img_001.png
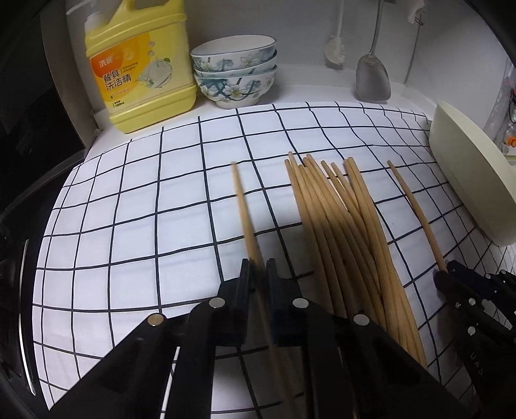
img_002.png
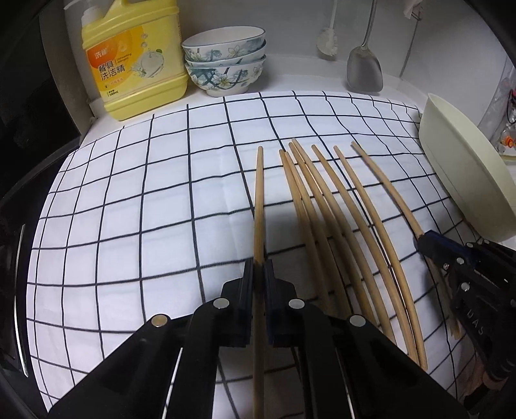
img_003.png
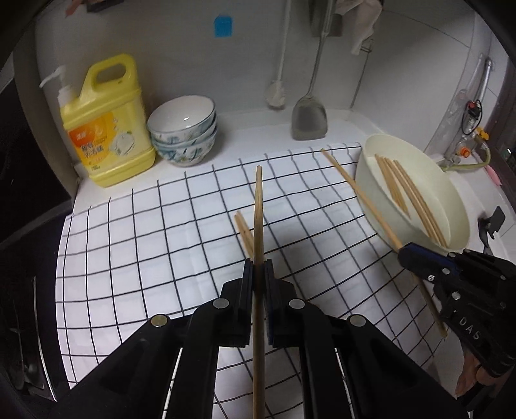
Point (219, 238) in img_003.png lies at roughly 10.1 inches from the camera.
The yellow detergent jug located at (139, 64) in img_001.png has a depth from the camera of 6.2 inches.
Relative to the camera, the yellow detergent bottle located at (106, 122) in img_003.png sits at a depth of 8.1 inches.
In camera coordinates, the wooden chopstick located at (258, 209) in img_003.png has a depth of 6.7 inches.
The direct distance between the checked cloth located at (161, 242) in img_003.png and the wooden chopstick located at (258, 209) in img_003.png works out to 6.2 inches.
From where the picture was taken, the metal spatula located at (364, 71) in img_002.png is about 9.9 inches away.
